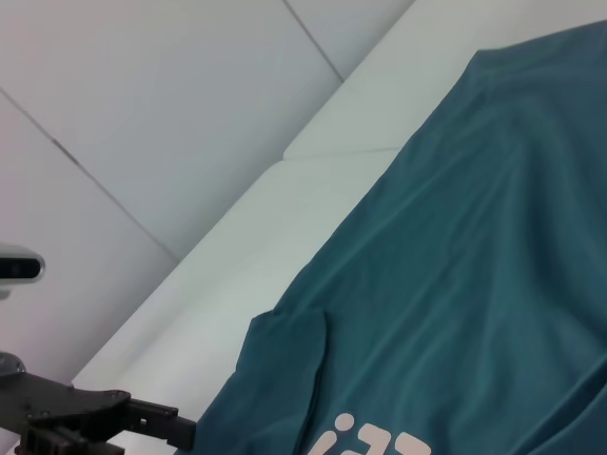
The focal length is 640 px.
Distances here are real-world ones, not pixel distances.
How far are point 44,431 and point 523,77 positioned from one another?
519mm

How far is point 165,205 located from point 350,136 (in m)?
0.30

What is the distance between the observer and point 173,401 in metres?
0.63

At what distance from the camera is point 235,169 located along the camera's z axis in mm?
990

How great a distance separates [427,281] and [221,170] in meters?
0.55

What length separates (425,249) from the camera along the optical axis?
1.732 ft

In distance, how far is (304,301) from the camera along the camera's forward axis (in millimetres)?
578

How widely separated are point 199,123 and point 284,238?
0.999 feet

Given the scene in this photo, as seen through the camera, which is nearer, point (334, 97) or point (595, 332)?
point (595, 332)

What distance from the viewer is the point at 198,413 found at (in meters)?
0.58

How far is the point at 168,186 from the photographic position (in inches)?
37.31

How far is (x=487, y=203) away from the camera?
51.8cm

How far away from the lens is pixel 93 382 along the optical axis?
0.80 m

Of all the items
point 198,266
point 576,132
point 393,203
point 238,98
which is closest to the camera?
point 576,132

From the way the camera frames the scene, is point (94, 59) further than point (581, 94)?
Yes

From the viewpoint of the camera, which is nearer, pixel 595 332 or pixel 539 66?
pixel 595 332

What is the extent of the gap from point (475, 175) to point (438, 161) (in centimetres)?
6.3

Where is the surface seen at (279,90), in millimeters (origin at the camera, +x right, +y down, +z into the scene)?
(-37, -215, 1002)

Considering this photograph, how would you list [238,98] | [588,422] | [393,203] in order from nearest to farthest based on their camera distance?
[588,422] → [393,203] → [238,98]

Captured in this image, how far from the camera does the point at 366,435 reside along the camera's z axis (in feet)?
1.37

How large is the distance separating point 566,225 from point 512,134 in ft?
0.50

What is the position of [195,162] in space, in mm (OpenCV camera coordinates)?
(-162, -98, 961)

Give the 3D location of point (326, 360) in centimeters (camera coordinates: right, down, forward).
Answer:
(1.8, 10.5, 50.3)
